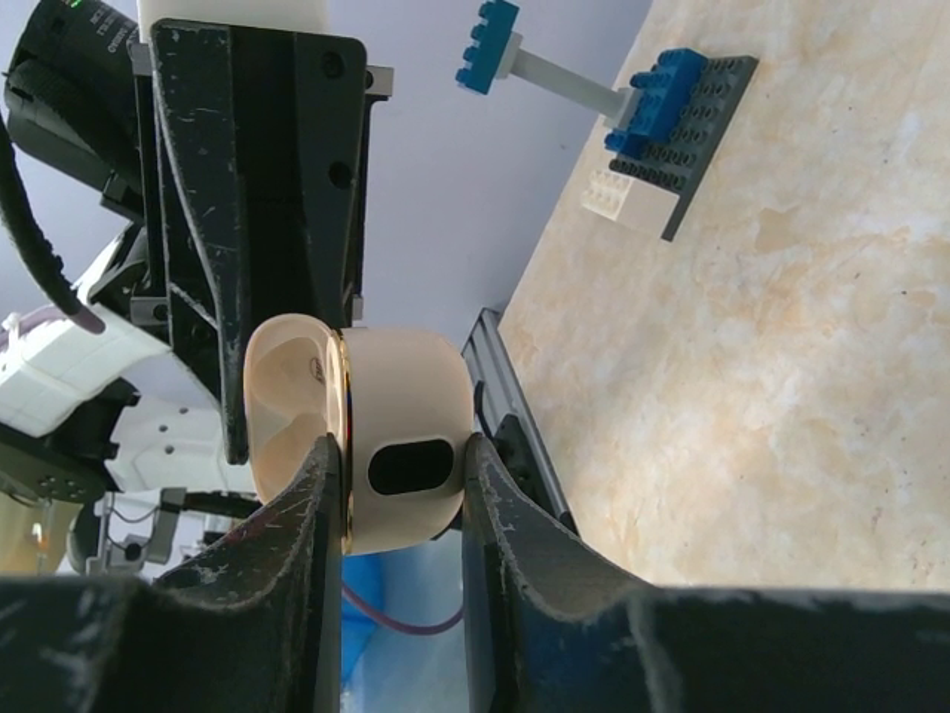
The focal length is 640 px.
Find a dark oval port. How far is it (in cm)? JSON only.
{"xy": [408, 465], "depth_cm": 13.2}
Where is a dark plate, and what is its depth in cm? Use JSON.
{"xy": [674, 127], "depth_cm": 47.9}
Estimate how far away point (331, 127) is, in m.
0.185
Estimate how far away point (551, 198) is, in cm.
74.4
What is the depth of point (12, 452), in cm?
44.2
